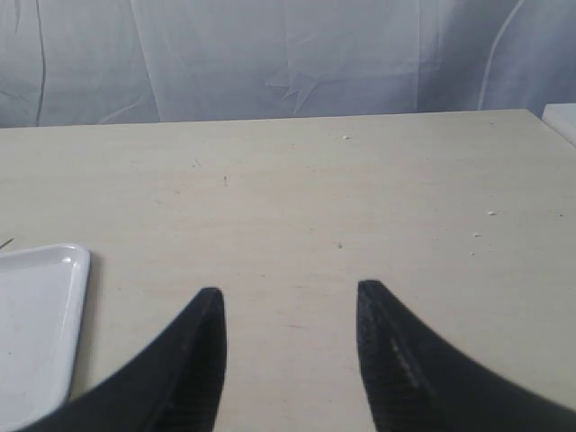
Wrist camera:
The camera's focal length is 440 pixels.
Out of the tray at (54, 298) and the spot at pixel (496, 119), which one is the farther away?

spot at pixel (496, 119)

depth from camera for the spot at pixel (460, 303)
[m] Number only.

0.359

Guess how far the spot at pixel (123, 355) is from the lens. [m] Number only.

0.326

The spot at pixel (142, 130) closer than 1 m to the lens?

Yes

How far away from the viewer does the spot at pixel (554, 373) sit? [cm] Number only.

30.4

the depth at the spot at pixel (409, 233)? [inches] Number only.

17.2

